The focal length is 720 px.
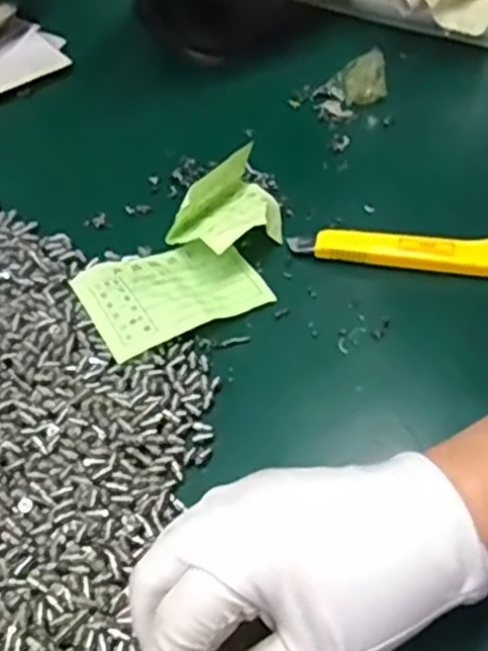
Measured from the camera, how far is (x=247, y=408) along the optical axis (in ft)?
1.17

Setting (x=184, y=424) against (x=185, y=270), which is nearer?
(x=184, y=424)

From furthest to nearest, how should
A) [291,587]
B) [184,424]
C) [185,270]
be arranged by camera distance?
[185,270], [184,424], [291,587]

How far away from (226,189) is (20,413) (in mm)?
176

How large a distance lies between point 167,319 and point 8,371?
0.08 meters

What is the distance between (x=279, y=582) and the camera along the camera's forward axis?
0.21 meters

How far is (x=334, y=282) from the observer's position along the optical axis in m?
0.40

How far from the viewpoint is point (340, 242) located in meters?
0.41

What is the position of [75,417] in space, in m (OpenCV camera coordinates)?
(-0.080, 0.046, 0.348)

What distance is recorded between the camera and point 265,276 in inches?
16.13

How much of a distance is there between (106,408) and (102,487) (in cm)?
4.3

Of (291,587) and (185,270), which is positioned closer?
(291,587)

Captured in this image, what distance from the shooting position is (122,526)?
31.2 centimetres

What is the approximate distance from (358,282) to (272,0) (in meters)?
0.26

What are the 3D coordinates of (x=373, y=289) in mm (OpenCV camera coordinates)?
(71, -17, 394)

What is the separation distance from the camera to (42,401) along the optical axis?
0.36 m

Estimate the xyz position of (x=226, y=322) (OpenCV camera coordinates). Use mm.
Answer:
(-8, 1, 386)

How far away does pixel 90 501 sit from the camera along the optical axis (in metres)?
0.32

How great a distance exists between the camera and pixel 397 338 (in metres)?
0.38

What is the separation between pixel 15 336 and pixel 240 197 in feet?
0.49

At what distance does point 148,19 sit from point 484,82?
0.25 meters

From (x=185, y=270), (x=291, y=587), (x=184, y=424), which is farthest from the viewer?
(x=185, y=270)
